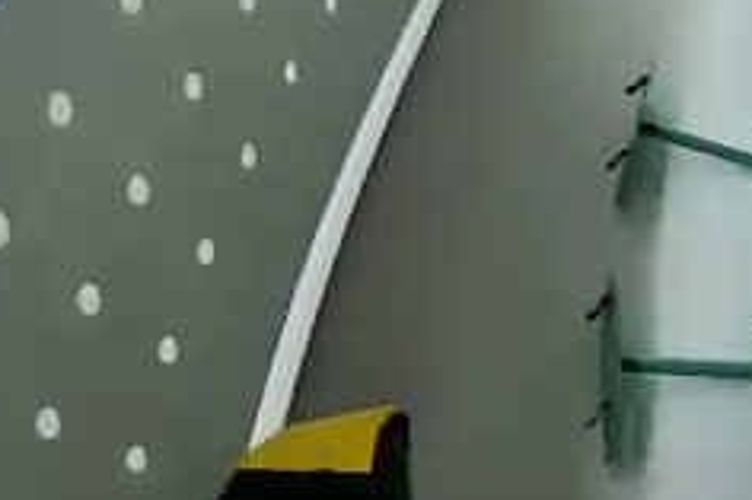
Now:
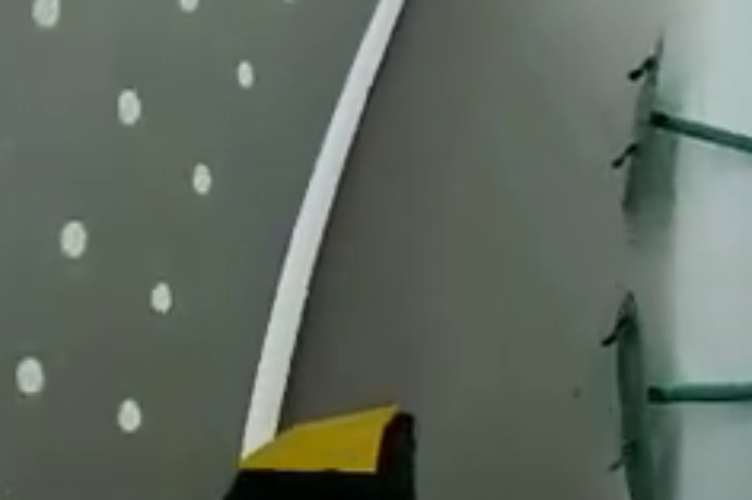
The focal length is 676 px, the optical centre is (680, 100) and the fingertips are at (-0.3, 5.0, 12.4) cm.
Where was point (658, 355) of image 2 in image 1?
[634, 331]
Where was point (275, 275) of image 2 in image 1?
[289, 287]
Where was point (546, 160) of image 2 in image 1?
[548, 164]
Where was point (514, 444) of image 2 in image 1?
[503, 406]
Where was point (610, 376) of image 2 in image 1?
[594, 349]
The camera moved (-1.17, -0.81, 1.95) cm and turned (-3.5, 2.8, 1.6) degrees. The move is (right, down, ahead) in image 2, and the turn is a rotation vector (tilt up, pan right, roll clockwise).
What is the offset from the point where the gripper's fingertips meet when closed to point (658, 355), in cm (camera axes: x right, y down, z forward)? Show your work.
Same point in image 1: (634, 331)
Lens distortion: small
Without the rotation = (634, 331) rotated by (3.5, -2.8, -1.6) degrees = (608, 288)
Parallax in y = 288 - 355 = -67 px
Pixels from centre = 288 - 100 = 188 px
Depth = (focal length × move down - pixels from centre × move ahead) / parallax = (676 × (-0.81) - 188 × 1.95) / (-67) = (-547.56 - 366.6) / (-67) = -914.16 / (-67) = 13.6 cm
Right of the camera ≈ -0.5 cm
Down from the camera ≈ 5.4 cm
Offset = (right, down, depth) - fingertips = (-0.5, 5.4, 13.6) - (-0.3, 5.0, 12.4) = (-0.2, 0.4, 1.2) cm
If I closed now, would that point be between the fingertips? maybe
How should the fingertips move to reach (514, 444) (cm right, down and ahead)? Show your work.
Same point in image 1: (503, 406)
Lens distortion: large, but it has little effect on this depth
Without the rotation = (503, 406) rotated by (3.5, -2.8, -1.6) degrees = (480, 366)
Parallax in y = 366 - 444 = -78 px
Pixels from centre = 366 - 100 = 266 px
Depth = (focal length × move down - pixels from centre × move ahead) / parallax = (676 × (-0.81) - 266 × 1.95) / (-78) = (-547.56 - 518.7) / (-78) = -1066.26 / (-78) = 13.7 cm
Right of the camera ≈ -3.8 cm
Down from the camera ≈ 7.9 cm
Offset = (right, down, depth) - fingertips = (-3.8, 7.9, 13.7) - (-0.3, 5.0, 12.4) = (-3.5, 2.9, 1.3) cm
If I closed now, would that point be between the fingertips? no
